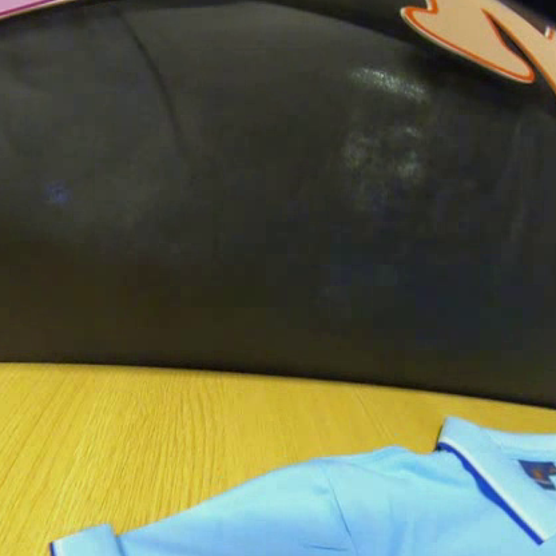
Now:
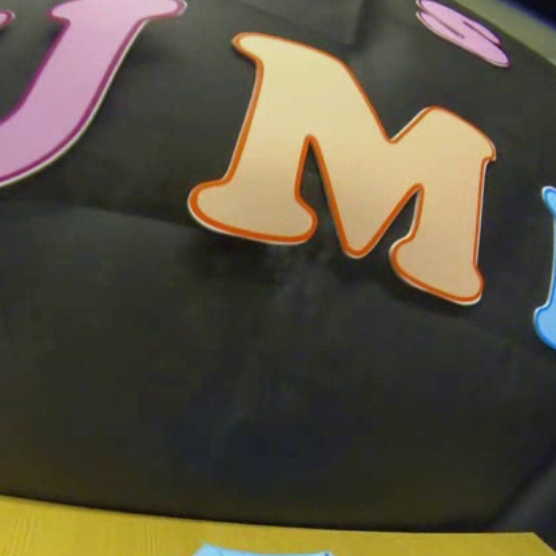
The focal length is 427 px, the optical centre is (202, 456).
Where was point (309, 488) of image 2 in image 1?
[552, 344]
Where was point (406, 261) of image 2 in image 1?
out of view
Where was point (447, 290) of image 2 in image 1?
out of view
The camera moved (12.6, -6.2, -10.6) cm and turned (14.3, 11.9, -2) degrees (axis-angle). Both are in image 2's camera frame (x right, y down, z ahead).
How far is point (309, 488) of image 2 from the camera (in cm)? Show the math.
Same point in image 1: (552, 344)
Lens distortion: too large to triangulate
Depth ~ 44.2 cm
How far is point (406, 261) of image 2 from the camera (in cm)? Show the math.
Same point in image 1: out of view, so can't triangulate
Depth ~ 33.0 cm
